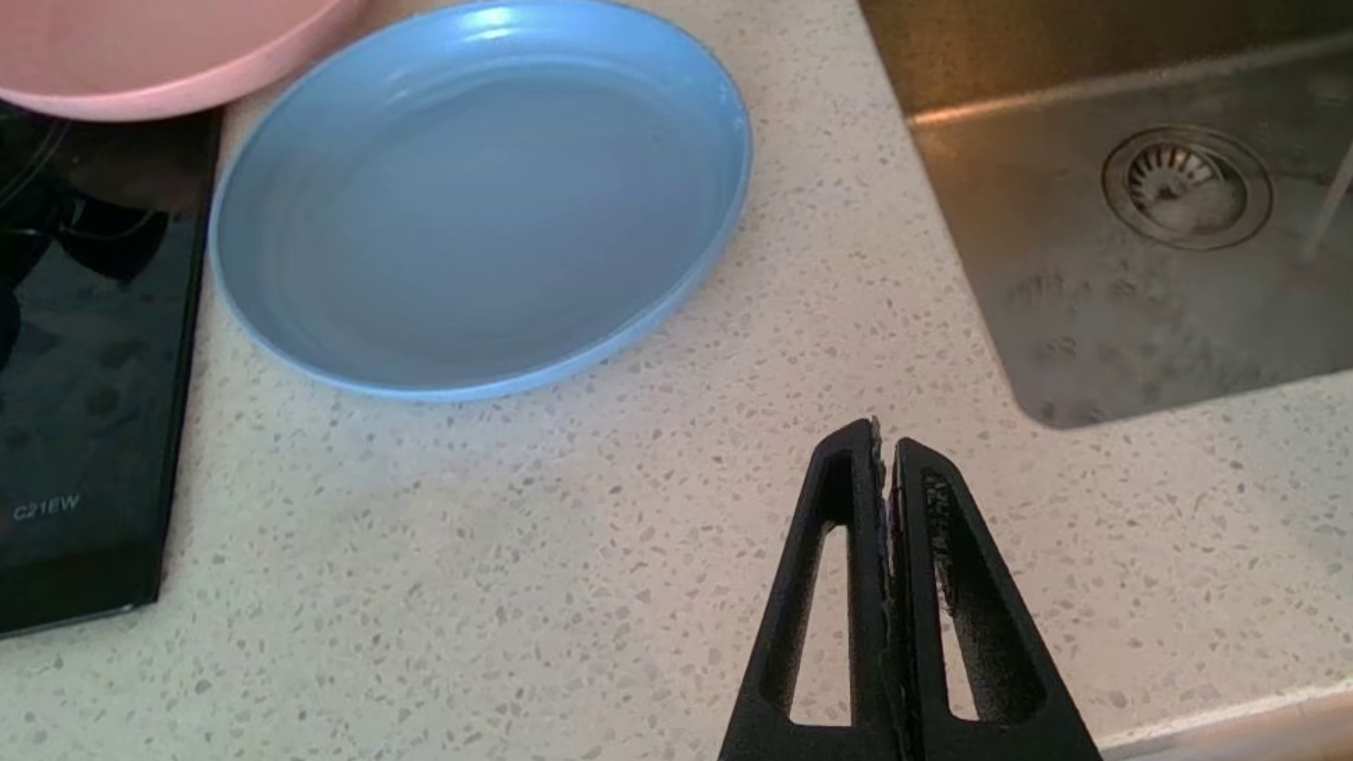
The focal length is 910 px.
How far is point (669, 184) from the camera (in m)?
0.345
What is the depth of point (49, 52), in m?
0.384
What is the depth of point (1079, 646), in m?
0.259
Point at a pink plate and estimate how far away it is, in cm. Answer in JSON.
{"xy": [107, 50], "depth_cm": 39.0}
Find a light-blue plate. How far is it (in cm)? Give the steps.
Position in the image: (485, 183)
Edges: (215, 268), (749, 130)
Size in the image = √((749 − 215)² + (268 − 130)²) = 552 px
Actual size ≈ 19.7 cm
Distance from the camera = focal length × actual size / size in the image = 910 × 19.7 / 552 = 32.5 cm
